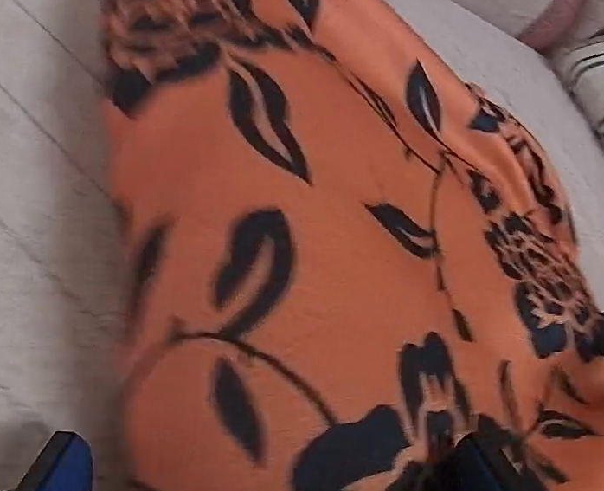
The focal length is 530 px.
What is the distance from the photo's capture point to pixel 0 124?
0.485ft

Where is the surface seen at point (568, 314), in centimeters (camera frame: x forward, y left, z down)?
(18.8, -10.4, 2.5)

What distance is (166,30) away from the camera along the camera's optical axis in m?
0.14

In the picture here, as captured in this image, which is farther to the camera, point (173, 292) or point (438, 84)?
point (438, 84)

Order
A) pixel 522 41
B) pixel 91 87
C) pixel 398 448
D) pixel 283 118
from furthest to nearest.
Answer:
pixel 522 41
pixel 91 87
pixel 283 118
pixel 398 448

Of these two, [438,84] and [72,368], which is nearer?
[72,368]

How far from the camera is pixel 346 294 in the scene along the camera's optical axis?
0.11m

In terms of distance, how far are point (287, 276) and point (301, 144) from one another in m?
0.04

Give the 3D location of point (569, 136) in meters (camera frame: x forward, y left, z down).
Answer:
(0.498, -0.280, -0.119)

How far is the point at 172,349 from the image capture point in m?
0.10

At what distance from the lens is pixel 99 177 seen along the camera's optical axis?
0.529 ft

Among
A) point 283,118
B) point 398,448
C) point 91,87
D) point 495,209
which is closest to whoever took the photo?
point 398,448

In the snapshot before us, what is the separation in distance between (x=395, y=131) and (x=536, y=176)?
0.371 feet

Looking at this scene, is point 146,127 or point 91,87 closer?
point 146,127

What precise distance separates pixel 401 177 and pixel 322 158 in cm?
3.4

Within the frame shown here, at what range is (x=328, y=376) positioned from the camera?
0.10 m

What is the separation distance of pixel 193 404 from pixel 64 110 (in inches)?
4.66

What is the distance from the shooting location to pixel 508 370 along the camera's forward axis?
0.15 metres

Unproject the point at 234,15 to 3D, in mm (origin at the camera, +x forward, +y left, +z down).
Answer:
(152, 20, -71)

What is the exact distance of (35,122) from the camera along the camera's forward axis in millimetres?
157

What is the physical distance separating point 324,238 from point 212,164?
3.0 centimetres

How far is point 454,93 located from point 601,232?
0.30 m

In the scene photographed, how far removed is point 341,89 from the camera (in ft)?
0.49
